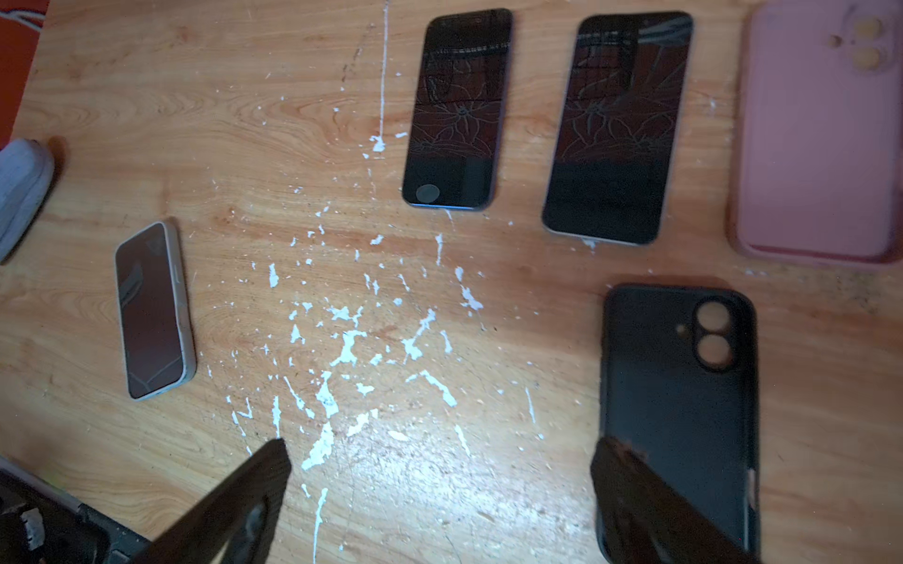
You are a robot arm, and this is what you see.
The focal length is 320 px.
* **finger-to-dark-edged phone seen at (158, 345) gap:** 32.3 cm
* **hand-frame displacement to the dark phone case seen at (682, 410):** Right: 13.9 cm, down: 5.8 cm, forward: 6.5 cm
